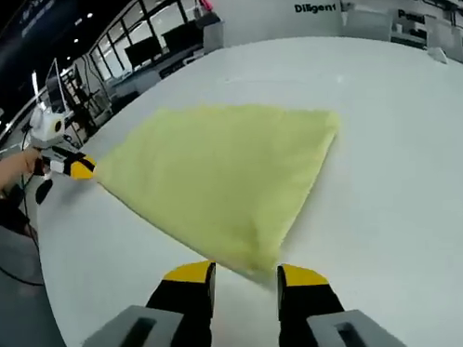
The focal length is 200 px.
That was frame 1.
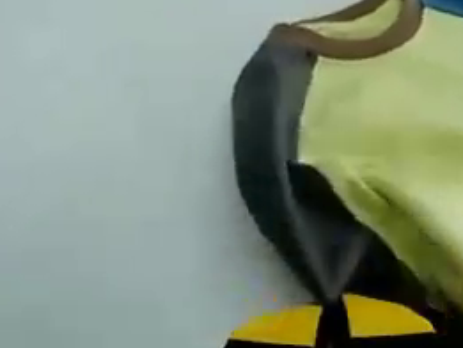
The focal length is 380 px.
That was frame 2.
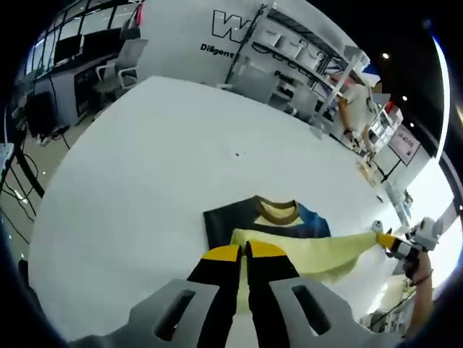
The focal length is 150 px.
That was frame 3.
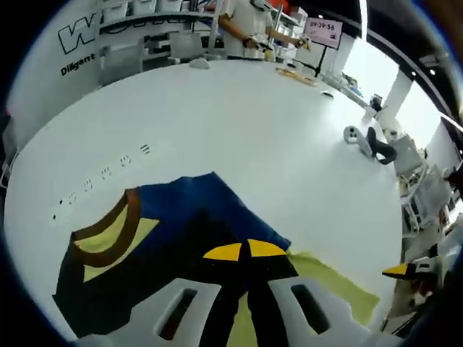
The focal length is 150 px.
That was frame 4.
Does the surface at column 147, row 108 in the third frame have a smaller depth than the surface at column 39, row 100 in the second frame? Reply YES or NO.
NO
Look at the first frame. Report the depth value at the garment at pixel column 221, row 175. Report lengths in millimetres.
205 millimetres
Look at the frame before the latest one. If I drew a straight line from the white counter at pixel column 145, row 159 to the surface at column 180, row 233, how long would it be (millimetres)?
187 millimetres
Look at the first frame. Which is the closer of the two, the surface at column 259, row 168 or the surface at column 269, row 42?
the surface at column 259, row 168
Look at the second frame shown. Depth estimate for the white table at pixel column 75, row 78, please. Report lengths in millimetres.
265 millimetres
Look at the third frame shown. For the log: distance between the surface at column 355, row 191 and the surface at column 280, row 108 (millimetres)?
1747 millimetres
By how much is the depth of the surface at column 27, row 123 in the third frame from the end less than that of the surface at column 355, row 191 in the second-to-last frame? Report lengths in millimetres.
395 millimetres
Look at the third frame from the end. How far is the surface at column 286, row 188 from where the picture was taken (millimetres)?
176 millimetres
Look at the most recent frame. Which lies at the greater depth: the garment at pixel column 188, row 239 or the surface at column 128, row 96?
the surface at column 128, row 96
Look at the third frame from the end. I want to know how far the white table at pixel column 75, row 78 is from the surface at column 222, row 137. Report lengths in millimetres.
134 millimetres
